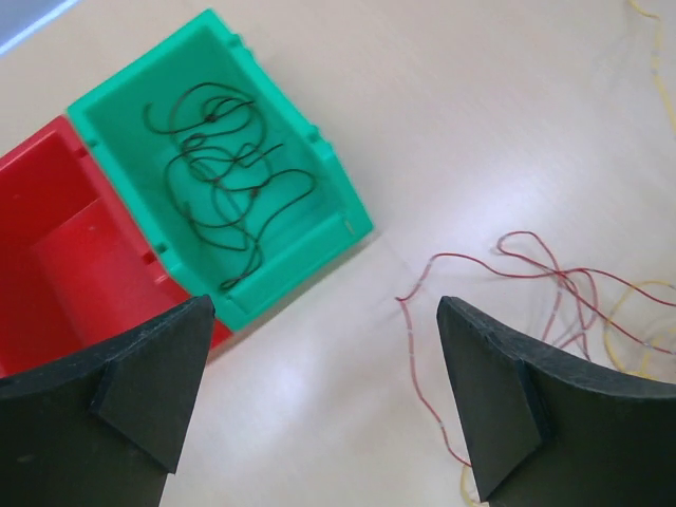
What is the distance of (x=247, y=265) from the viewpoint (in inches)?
12.28

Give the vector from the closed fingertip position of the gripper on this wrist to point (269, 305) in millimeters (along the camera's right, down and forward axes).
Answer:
(-43, 15, 133)

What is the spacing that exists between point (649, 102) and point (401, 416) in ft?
0.986

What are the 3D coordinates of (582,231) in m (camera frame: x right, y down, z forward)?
(0.176, -0.020, 0.298)

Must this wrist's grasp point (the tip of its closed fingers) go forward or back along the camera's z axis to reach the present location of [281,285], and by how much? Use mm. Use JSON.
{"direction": "forward", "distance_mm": 129}

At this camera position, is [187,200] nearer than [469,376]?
No

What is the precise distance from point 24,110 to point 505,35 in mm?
427

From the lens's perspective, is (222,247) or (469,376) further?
(222,247)

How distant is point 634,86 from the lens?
1.038 ft

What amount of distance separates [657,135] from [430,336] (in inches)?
8.99

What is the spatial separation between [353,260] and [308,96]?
145mm

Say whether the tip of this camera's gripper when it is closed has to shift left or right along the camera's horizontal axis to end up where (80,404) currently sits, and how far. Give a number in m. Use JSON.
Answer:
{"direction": "left", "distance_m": 0.042}

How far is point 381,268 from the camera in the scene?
30.8 cm

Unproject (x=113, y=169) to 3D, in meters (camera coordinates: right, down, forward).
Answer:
(-0.142, -0.056, 0.256)

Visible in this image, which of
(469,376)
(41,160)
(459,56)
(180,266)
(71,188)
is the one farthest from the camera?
(459,56)

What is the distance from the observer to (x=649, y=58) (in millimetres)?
320

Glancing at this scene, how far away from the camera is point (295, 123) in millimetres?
252

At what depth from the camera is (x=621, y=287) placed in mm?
288

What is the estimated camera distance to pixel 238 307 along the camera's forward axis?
270 millimetres

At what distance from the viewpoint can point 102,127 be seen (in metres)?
0.278

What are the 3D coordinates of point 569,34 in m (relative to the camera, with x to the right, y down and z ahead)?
(0.185, -0.182, 0.331)

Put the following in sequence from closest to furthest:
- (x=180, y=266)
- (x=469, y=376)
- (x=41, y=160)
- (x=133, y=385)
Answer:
(x=133, y=385)
(x=469, y=376)
(x=180, y=266)
(x=41, y=160)

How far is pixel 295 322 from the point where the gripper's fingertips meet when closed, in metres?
0.163

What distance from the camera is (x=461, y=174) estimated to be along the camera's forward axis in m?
0.317

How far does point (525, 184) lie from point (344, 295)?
160 millimetres

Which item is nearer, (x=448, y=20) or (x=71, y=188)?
(x=71, y=188)
